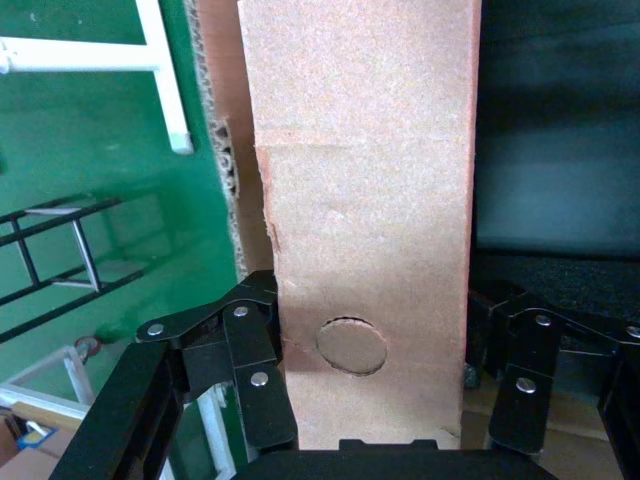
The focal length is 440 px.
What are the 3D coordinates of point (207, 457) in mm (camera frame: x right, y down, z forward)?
(-421, 814, 1617)

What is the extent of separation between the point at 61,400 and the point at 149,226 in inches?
24.64

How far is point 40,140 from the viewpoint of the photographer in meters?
1.62

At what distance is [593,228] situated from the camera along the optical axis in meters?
0.35

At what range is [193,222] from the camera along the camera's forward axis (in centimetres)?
146.3

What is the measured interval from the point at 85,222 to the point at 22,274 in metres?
0.49

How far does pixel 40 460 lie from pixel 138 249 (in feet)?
2.41

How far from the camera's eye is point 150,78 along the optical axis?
51.07 inches

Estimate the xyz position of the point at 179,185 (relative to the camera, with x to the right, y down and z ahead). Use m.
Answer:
(-0.454, -0.176, 1.417)

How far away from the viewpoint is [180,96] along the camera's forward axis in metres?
1.28

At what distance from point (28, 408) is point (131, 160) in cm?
85.7

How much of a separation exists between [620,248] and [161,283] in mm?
1586

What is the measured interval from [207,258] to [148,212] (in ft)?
0.88

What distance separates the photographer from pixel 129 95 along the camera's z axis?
135.4 centimetres

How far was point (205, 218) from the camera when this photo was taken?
143.0 cm

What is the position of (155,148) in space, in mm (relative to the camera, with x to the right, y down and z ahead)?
(-524, -291, 1397)

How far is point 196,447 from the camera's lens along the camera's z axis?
1628mm

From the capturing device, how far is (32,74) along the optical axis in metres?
1.50
